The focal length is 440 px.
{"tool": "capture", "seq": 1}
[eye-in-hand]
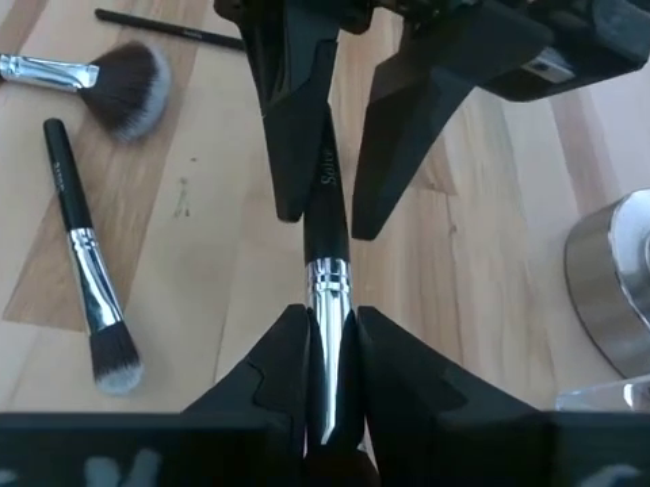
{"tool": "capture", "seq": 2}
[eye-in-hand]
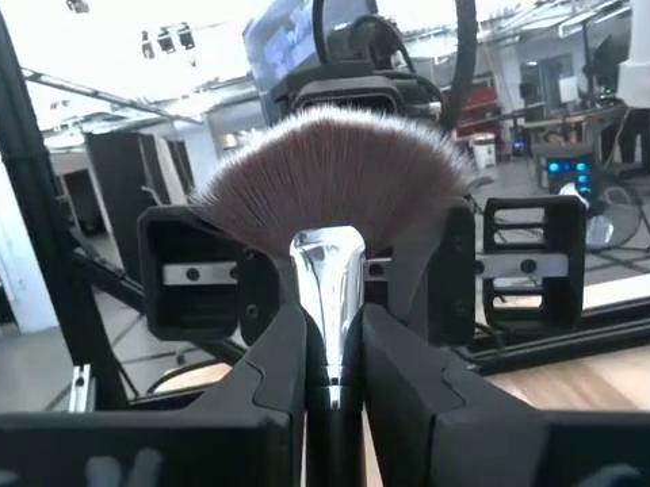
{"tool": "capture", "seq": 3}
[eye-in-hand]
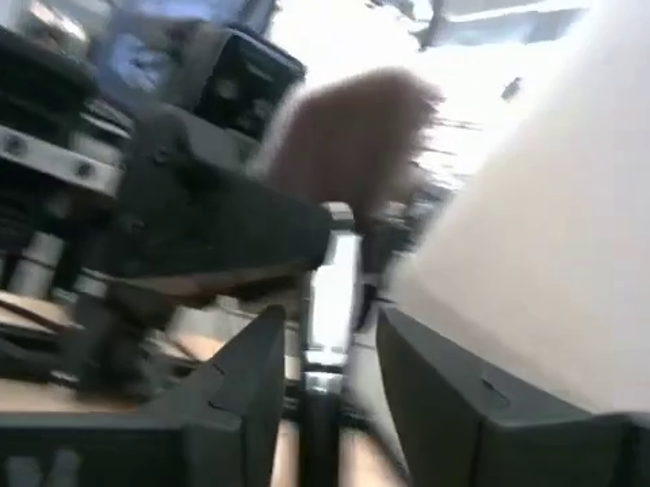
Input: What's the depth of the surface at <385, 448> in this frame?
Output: Around 61.8 cm.
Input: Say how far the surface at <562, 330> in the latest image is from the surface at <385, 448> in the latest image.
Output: About 53.3 cm, straight-line.
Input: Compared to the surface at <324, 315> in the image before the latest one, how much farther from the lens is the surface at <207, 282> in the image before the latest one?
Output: Looks like 10.8 cm.
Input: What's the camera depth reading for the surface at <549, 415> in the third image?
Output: Its depth is about 5.9 cm.
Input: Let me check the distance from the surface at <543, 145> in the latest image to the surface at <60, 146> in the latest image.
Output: ~19.0 cm
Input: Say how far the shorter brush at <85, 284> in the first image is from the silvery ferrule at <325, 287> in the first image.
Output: About 12.2 cm, straight-line.
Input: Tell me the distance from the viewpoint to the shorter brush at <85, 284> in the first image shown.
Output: The shorter brush at <85, 284> in the first image shown sits about 17.4 cm away.
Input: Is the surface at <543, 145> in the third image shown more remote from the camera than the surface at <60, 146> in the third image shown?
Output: Yes.
